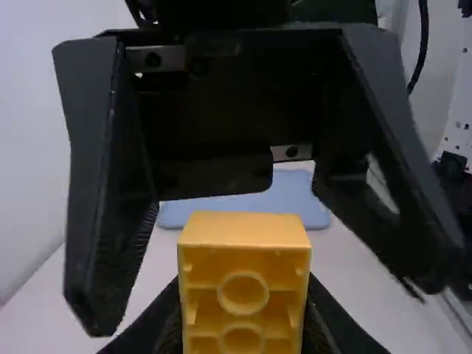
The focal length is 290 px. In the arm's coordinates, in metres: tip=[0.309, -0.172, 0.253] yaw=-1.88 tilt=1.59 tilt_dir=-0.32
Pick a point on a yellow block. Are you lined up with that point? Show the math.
Yellow block: pixel (244, 240)
Going straight down, the gripper lands at: (243, 284)
Error right in the picture ≈ 0.003 m
Error up in the picture ≈ -0.010 m (as if seen from straight overhead; perspective puts the point's pixel above the landing spot)
Picture right, in the arm's axes = (cos(yaw), sin(yaw)) = (cos(-1.88), sin(-1.88)) = (-0.304, -0.953)
Picture up, in the arm's axes = (-sin(yaw), cos(yaw)) = (0.953, -0.304)
Move = error right × picture right + error up × picture up = 0.003 × (-0.304, -0.953) + (-0.010) × (0.953, -0.304) = (-0.010, 0.000) m
New position = tip + move = (0.309, -0.172) + (-0.010, 0.000) = (0.299, -0.172) m
Length of the move = √((-0.010)² + 0.000²) = 0.010 m
Lined up (within 0.02 m)? 0.010 < 0.02, so yes
